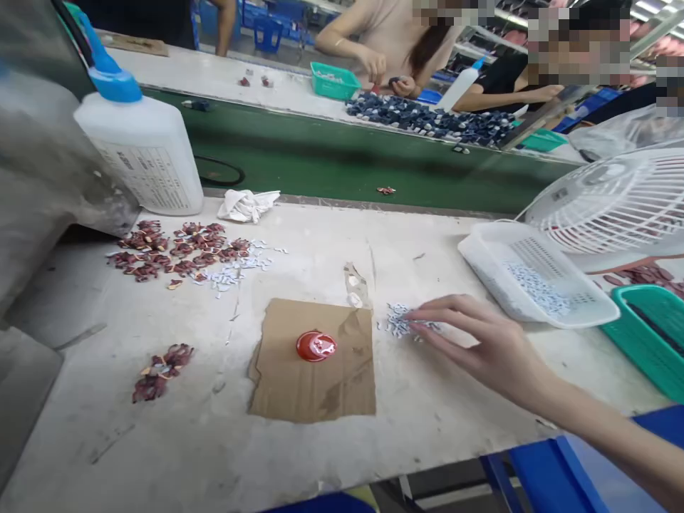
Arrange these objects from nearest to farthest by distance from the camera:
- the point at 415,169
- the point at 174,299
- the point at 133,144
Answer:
the point at 133,144
the point at 174,299
the point at 415,169

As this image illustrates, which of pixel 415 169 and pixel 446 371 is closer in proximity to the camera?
pixel 446 371

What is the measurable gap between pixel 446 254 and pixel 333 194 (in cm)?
35.2

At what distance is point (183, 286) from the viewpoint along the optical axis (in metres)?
0.218

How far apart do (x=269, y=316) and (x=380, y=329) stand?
13.7 centimetres

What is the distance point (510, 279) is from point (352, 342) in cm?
25.5

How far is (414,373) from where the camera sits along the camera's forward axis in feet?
0.866

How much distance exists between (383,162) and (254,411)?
750mm

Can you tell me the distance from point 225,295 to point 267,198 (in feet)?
0.642

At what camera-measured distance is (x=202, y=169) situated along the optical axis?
324mm

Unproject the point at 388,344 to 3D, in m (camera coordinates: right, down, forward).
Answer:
(0.053, 0.137, 0.275)

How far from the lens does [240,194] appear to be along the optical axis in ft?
0.900

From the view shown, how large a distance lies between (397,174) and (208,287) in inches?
26.43

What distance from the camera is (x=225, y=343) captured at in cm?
20.6

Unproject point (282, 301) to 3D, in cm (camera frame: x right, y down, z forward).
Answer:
(-7.2, 7.1, 25.5)

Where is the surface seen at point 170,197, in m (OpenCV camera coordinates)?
(-0.197, -0.089, 0.224)

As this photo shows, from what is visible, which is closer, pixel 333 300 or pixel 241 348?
pixel 241 348

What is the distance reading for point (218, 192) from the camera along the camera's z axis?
0.303m

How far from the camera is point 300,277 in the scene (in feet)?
0.933

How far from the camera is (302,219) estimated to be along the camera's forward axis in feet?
1.122

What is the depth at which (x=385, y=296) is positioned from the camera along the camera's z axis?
315mm

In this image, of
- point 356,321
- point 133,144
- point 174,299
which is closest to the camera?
point 133,144
